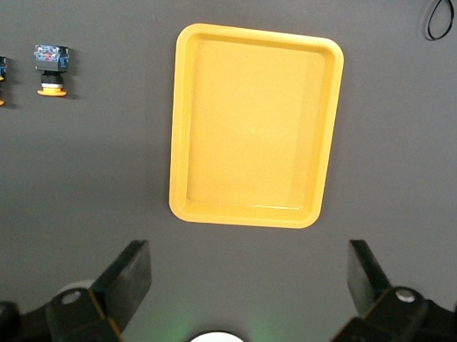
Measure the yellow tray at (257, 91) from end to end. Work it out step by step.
True span ≈ 33.2 cm
Edge pixels: (241, 224), (262, 31)
Apparent span = sqrt((262 - 241)^2 + (224 - 31)^2) = 194 px
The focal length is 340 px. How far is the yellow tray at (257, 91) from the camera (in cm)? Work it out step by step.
Depth = focal length * true span / apparent span = 340 * 33.2 / 194 = 58.2 cm
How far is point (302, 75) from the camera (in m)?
0.574
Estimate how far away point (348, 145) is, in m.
0.612
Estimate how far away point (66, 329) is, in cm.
8.8
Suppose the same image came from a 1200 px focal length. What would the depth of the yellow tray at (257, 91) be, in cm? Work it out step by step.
Depth = focal length * true span / apparent span = 1200 * 33.2 / 194 = 205.4 cm
